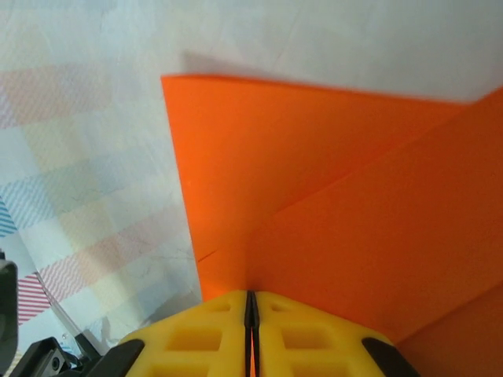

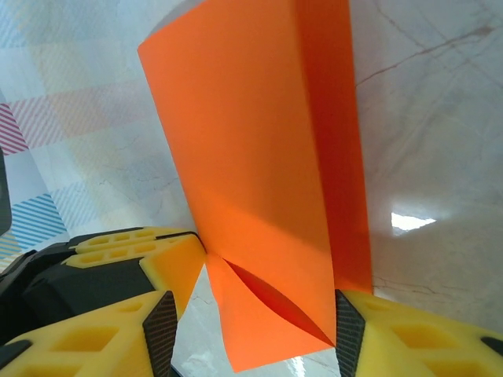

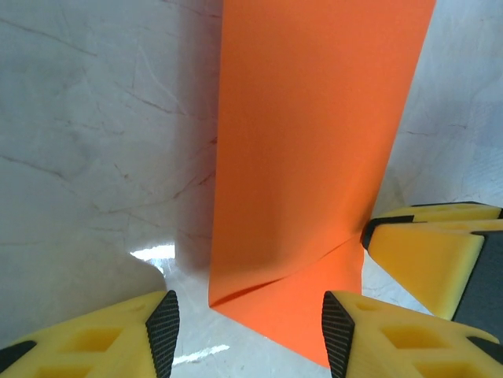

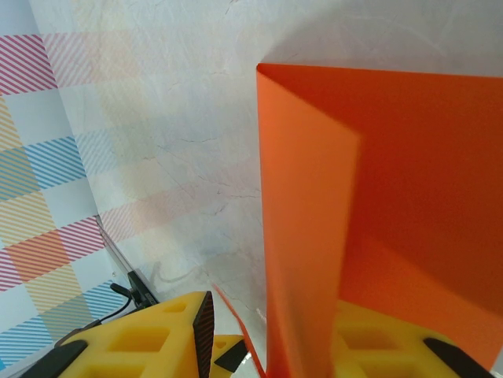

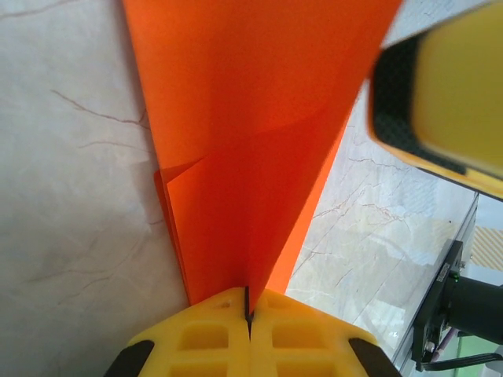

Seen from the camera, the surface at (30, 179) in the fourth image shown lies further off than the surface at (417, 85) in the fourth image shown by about 0.481 meters.
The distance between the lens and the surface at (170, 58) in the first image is 0.078 meters.
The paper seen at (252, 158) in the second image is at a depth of 0.110 meters.
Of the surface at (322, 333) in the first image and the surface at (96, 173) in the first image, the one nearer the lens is the surface at (322, 333) in the first image.
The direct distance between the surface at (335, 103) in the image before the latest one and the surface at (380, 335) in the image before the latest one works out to 0.066 meters.
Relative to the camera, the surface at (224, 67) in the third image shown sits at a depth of 0.082 meters.
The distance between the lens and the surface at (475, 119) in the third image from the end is 0.191 meters.
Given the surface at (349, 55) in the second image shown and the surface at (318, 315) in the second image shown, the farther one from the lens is the surface at (318, 315) in the second image shown.
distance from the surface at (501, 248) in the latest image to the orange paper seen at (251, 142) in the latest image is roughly 0.733 meters
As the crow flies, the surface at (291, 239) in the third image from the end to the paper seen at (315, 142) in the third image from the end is 0.038 meters.
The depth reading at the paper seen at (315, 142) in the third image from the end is 0.110 meters.
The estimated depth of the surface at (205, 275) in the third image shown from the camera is 0.102 meters.
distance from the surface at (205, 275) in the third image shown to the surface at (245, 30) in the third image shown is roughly 0.075 meters
